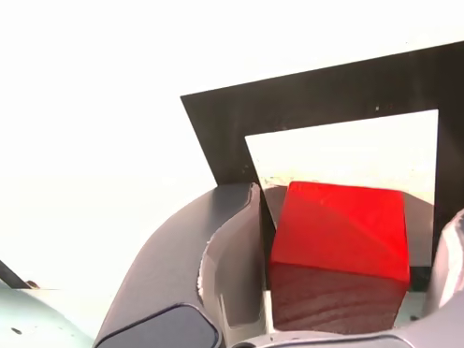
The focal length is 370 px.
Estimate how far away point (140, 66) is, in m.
0.119
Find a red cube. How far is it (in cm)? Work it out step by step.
Pixel: (339, 261)
Edge pixels: (272, 254), (408, 262)
Size in the image = sqrt((408 - 272)**2 + (262 - 254)**2) = 136 px
True size ~ 4.0 cm
Distance = focal length * true size / size in the image = 370 * 4.0 / 136 = 10.9 cm
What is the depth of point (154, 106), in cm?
12.8
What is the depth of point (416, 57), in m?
0.098
